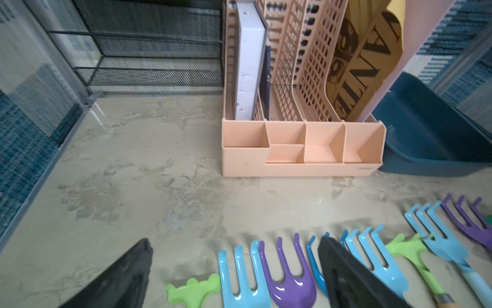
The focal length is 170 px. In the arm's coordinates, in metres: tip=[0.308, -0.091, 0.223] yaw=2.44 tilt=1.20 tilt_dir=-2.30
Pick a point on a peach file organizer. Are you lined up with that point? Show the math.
Peach file organizer: pixel (303, 125)
Where the gripper would land if lowered straight down: (228, 287)
Gap right in the image: about 0.132 m
Gap up in the image: about 0.228 m
Image right, in the arm's axes = (cos(yaw), sin(yaw)) = (cos(2.44), sin(2.44)) = (-0.764, 0.645)
Image up, in the arm's axes = (-sin(yaw), cos(yaw)) = (-0.645, -0.764)
Move = gap right * image right + gap up * image up = 0.132 * (-0.764, 0.645) + 0.228 * (-0.645, -0.764) = (-0.248, -0.089) m
New position = tip + move = (0.308, -0.091) + (-0.248, -0.089) = (0.060, -0.180) m
Length of the move = sqrt((-0.248)^2 + (-0.089)^2) = 0.263 m
Lined up (within 0.02 m)? 0.263 >= 0.02, so no
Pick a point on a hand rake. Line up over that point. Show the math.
Hand rake: pixel (250, 298)
Where the gripper would land if lowered straight down: (228, 287)
Gap right in the image: about 0.030 m
Gap up in the image: about -0.012 m
Image right, in the arm's axes = (cos(yaw), sin(yaw)) = (cos(2.44), sin(2.44)) = (-0.764, 0.645)
Image up, in the arm's axes = (-sin(yaw), cos(yaw)) = (-0.645, -0.764)
Move = gap right * image right + gap up * image up = 0.030 * (-0.764, 0.645) + (-0.012) * (-0.645, -0.764) = (-0.015, 0.029) m
New position = tip + move = (0.308, -0.091) + (-0.015, 0.029) = (0.293, -0.062) m
Length of the move = sqrt((-0.015)^2 + 0.029^2) = 0.033 m
Lined up to begin with (within 0.02 m)? 0.033 >= 0.02, so no
